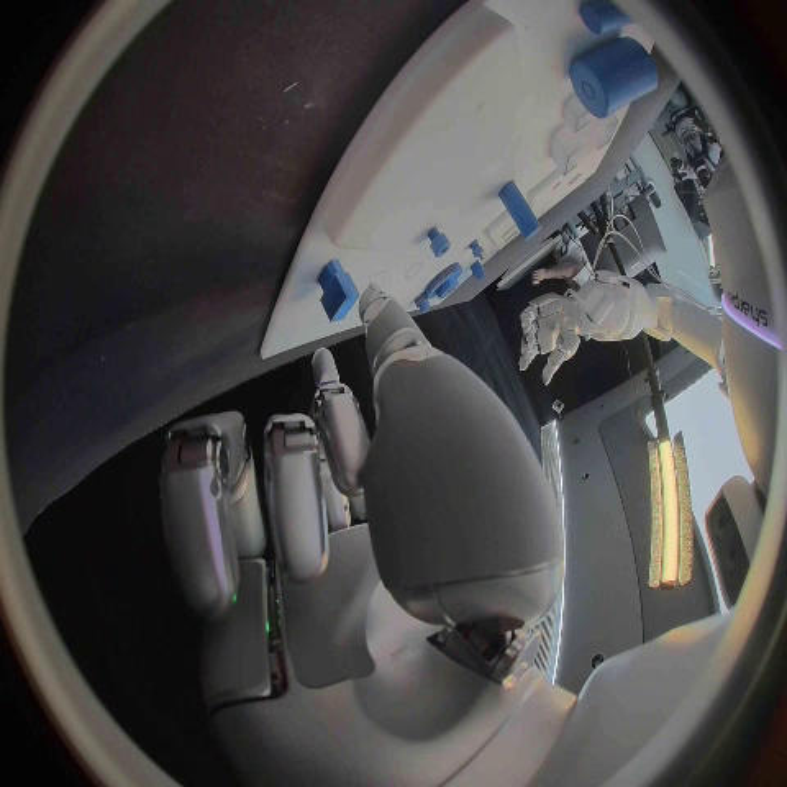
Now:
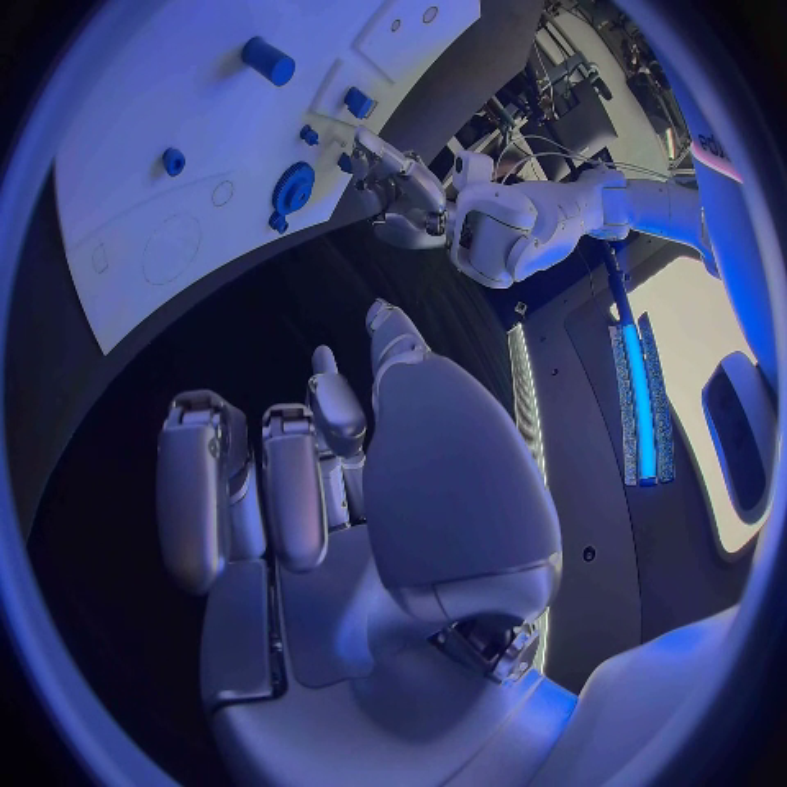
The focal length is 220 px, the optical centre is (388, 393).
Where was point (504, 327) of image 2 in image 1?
[539, 421]
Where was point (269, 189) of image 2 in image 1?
[431, 277]
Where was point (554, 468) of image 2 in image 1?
[575, 568]
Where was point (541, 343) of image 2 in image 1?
[575, 445]
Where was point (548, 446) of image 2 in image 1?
[571, 548]
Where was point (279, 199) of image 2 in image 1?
[434, 287]
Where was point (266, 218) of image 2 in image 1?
[415, 296]
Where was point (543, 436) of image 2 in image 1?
[567, 538]
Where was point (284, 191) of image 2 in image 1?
[441, 282]
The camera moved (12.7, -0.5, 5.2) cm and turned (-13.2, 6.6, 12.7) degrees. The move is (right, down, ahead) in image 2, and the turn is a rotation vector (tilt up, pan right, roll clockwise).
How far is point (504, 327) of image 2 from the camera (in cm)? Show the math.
Match in image 1: (539, 421)
Lens distortion: too large to triangulate
Estimated depth ≈ 250.4 cm
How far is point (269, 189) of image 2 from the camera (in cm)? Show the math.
Match in image 1: (431, 277)
Lens distortion: too large to triangulate
Estimated depth ≈ 18.6 cm
